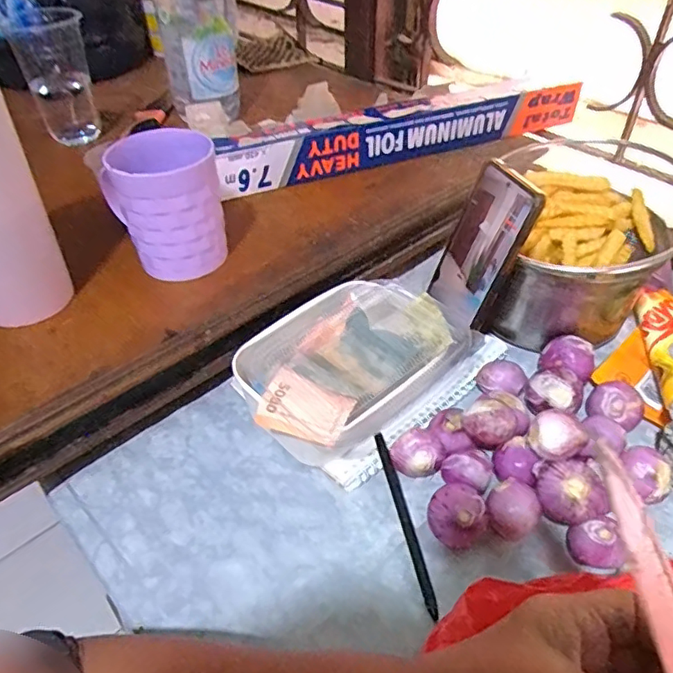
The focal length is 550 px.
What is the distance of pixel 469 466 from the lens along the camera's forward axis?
0.401 meters

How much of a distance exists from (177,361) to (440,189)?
0.330 metres

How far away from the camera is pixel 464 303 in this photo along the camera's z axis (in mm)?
481

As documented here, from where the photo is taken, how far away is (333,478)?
42.3 centimetres

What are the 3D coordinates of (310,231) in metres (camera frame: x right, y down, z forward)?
(-0.024, -0.098, 0.524)

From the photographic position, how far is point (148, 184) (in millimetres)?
416

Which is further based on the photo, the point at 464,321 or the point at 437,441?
the point at 464,321

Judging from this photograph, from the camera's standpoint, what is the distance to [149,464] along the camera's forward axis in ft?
1.431

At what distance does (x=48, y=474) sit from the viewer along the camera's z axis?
40.9 cm

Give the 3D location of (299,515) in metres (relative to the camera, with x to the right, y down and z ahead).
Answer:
(-0.027, 0.131, 0.406)

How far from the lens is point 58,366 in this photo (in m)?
0.408

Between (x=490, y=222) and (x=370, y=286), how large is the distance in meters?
0.113

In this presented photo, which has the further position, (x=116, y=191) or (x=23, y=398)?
(x=116, y=191)

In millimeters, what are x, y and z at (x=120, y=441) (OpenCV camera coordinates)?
(-173, 84, 444)

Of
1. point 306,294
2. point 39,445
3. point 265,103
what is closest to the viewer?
point 39,445

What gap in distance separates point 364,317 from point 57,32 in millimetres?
509

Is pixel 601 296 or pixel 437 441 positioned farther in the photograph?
pixel 601 296

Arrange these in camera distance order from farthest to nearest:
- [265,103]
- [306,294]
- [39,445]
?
[265,103]
[306,294]
[39,445]

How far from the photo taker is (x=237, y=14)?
99.3 cm

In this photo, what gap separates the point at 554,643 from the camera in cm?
23.3

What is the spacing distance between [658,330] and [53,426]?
519mm

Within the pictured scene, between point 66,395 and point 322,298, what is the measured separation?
8.54 inches

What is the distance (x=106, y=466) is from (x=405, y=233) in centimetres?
34.9
